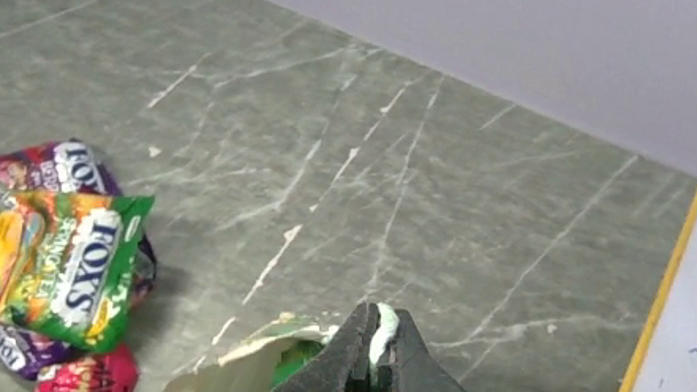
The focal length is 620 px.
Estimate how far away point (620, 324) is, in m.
0.585
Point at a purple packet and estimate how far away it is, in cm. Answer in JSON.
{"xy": [67, 168], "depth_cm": 57.6}
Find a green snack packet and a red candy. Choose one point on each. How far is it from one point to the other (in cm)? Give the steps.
Green snack packet: at (32, 260), depth ~ 49.0 cm
Red candy: at (87, 389), depth ~ 47.4 cm
Difference in the image plane ~ 11.2 cm
Depth difference = 49.0 - 47.4 = 1.6 cm
Total distance = sqrt(difference in the image plane**2 + depth difference**2) = sqrt(11.2**2 + 1.6**2) = 11.3 cm
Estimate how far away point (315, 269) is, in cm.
58.7
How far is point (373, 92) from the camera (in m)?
0.716
